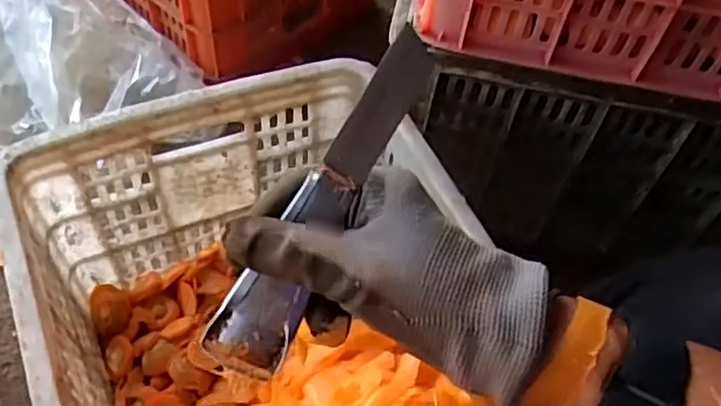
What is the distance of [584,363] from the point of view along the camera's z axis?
0.886 ft

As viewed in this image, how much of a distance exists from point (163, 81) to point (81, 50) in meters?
0.130

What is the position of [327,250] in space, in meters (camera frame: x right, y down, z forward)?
(-0.013, 0.020, 0.278)

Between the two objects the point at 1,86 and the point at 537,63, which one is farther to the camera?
the point at 1,86

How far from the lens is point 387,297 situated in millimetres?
272

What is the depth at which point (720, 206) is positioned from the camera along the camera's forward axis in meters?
0.710

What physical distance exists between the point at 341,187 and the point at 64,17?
69.7 centimetres

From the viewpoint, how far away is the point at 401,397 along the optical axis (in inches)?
21.30

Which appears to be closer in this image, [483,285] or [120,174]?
[483,285]

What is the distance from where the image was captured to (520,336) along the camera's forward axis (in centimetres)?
26.9

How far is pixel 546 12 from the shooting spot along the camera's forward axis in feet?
1.905

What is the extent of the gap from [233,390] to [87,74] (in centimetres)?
48.5

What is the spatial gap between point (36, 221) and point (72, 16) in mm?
367

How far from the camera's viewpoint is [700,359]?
271mm

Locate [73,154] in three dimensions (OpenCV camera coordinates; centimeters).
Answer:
(-24.5, -4.1, 57.3)

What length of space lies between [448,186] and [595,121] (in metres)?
0.192

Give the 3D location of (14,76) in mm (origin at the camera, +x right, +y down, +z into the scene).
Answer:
(-465, -170, 900)

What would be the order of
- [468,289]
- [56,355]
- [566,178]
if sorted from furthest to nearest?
[566,178] > [56,355] > [468,289]

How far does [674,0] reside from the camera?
1.770 ft

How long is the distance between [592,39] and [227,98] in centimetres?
32.9

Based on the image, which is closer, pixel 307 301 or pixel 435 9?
pixel 307 301

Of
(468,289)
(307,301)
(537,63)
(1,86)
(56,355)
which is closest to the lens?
(468,289)

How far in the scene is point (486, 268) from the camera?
0.283 metres
